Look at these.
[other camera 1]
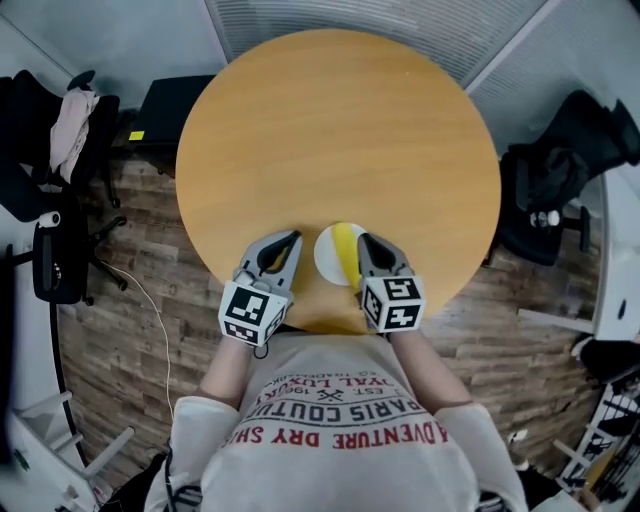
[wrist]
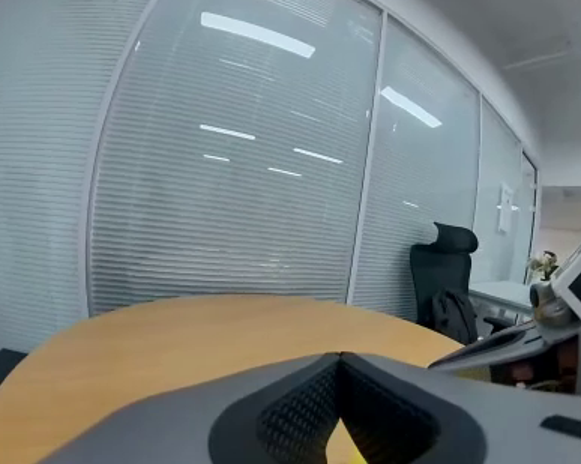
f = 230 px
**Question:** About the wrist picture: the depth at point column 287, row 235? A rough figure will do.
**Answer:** The depth is 91 centimetres.

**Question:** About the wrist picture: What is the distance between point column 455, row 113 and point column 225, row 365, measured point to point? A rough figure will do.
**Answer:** Best guess: 183 centimetres.

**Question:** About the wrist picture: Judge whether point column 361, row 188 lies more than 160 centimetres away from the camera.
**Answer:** no

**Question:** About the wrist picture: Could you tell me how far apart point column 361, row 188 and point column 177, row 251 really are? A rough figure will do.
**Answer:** ~80 centimetres

